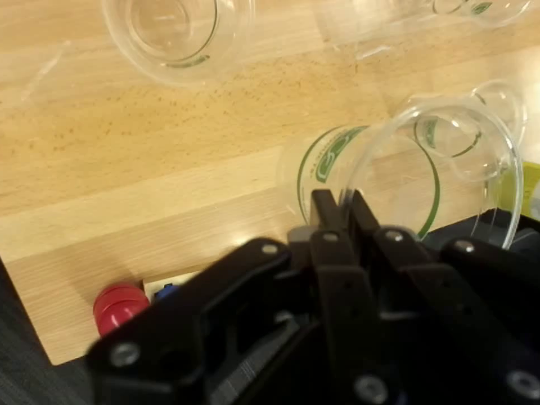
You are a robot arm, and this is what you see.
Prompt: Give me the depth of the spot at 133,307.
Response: 39.3 centimetres

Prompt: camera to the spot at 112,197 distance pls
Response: 39.2 centimetres

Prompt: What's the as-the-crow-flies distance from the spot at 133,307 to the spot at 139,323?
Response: 33.0 centimetres

